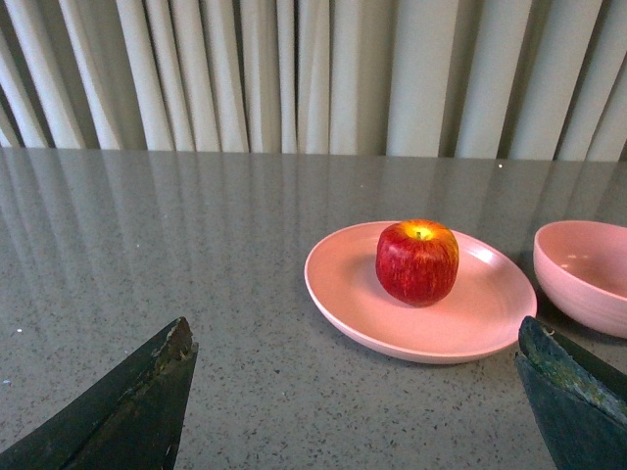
<question>Give me the depth of the plate at (x=411, y=338).</question>
<answer>The camera is 0.306 meters from the plate at (x=411, y=338).</answer>
<question>camera distance: the surface at (x=557, y=311) less than the surface at (x=622, y=220)? Yes or no?</question>
<answer>yes</answer>
<question>how much behind the surface at (x=457, y=199) is the surface at (x=568, y=135)</question>
<answer>Estimated 0.146 meters.</answer>
